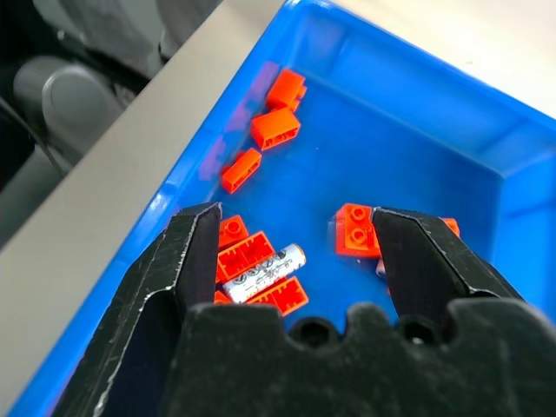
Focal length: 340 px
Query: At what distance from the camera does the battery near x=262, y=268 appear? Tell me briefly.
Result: Approximately 18.9 centimetres.
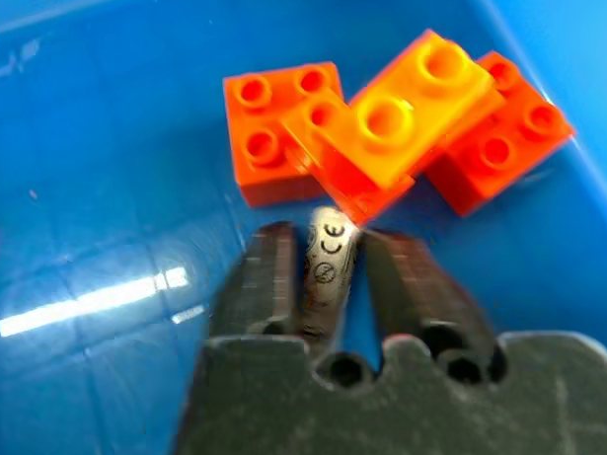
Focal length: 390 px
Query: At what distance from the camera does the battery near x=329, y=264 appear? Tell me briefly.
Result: Approximately 10.5 centimetres.
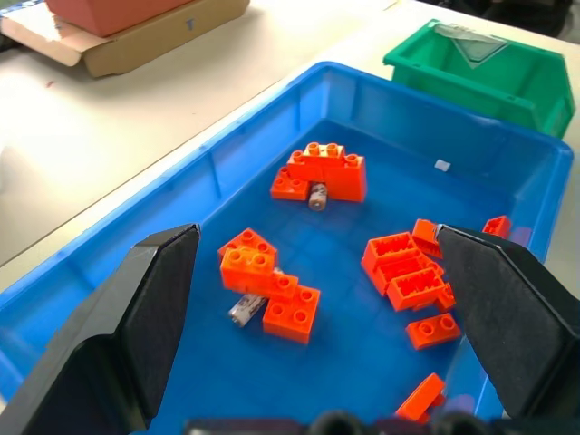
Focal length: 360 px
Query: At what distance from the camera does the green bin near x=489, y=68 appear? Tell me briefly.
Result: Approximately 36.9 centimetres.
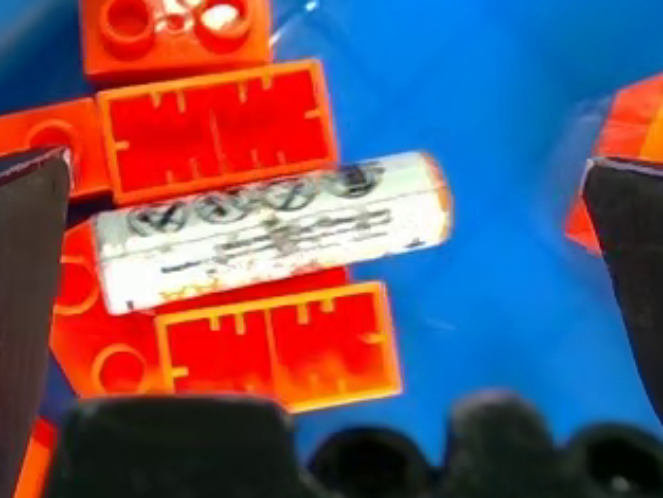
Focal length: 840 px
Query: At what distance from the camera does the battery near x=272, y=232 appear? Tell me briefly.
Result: Approximately 12.1 centimetres.
